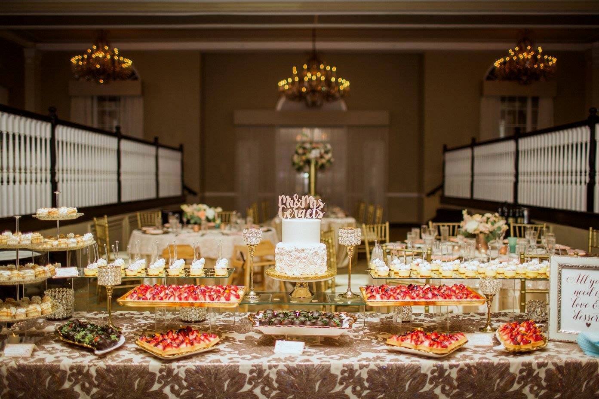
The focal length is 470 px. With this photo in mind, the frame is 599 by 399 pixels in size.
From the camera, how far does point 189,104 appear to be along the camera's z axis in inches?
451

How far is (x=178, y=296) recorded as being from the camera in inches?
98.7

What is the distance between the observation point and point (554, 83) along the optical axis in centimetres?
1147

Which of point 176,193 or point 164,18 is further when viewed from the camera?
point 176,193

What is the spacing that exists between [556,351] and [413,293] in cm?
73

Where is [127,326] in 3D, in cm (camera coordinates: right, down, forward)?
(-100, 74, 271)

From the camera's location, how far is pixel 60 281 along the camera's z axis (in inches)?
119

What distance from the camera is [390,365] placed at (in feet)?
7.13

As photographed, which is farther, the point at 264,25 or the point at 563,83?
the point at 563,83

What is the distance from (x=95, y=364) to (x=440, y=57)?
11017 millimetres

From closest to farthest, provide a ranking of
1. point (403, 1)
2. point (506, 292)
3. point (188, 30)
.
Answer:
point (506, 292) → point (403, 1) → point (188, 30)

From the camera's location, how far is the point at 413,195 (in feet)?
39.4

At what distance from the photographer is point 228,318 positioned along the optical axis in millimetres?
2881

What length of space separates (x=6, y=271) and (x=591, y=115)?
5.60 meters

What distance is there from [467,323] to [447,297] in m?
0.37

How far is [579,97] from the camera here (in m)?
11.6

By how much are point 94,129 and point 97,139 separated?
224mm

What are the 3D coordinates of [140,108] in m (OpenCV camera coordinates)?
(-3.93, -2.26, 11.52)

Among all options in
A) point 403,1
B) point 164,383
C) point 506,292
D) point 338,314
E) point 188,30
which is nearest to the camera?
point 164,383

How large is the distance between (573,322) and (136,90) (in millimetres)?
10908

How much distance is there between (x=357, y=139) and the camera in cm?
1203

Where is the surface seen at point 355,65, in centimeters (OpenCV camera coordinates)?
(144, -344, 1199)

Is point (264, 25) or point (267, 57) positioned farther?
point (267, 57)
